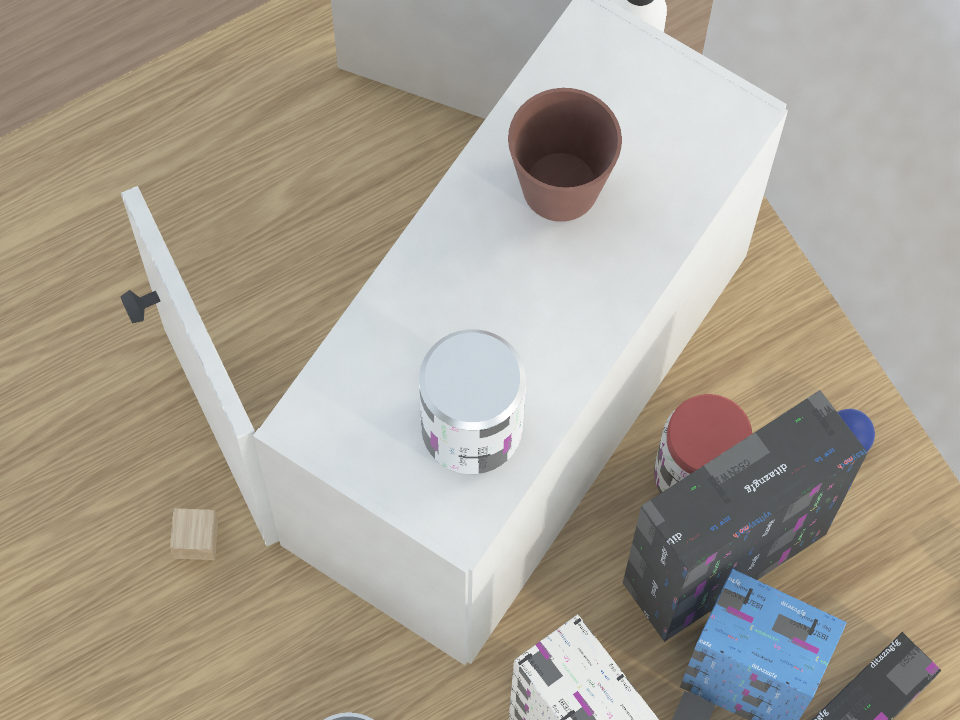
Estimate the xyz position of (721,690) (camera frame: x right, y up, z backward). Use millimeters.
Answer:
(194, -266, -1961)

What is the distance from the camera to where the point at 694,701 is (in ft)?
6.51

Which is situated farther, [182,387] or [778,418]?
[182,387]

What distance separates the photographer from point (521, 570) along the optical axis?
6.492 feet

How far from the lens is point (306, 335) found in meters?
2.12

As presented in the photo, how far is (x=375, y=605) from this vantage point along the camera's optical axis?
6.665 feet

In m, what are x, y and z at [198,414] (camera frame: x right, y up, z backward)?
(-0.242, -0.047, -2.095)

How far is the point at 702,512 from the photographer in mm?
1832

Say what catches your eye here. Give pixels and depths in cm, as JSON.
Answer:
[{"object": "can", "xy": [472, 401], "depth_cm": 167.4}]

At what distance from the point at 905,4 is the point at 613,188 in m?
0.63

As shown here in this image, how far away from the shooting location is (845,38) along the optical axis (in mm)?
2527

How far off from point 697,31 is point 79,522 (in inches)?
54.29

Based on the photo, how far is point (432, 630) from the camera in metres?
1.98

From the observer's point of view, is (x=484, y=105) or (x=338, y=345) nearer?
(x=338, y=345)

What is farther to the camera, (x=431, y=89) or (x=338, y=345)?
(x=431, y=89)

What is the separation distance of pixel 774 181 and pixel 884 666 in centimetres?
106.6

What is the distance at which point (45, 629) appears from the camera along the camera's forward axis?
202.9 cm

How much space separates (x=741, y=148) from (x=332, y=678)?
555 mm
